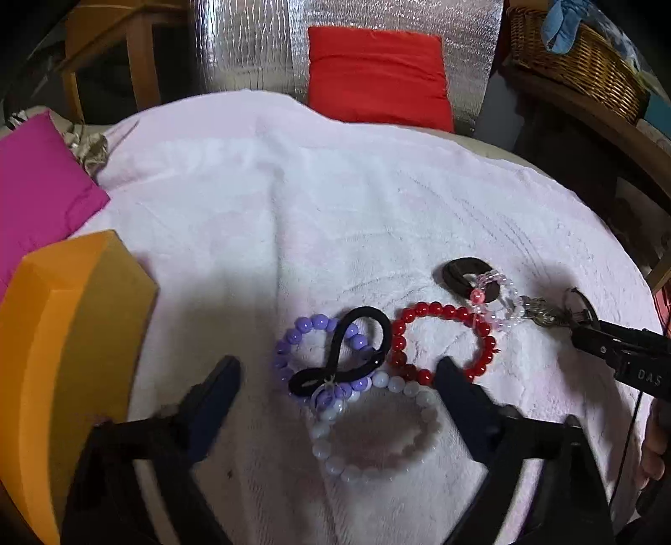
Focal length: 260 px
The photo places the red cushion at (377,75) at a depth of 49 cm.
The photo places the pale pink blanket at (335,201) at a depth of 23 cm.
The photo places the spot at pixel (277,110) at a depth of 36 cm.
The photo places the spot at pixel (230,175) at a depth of 28 cm.
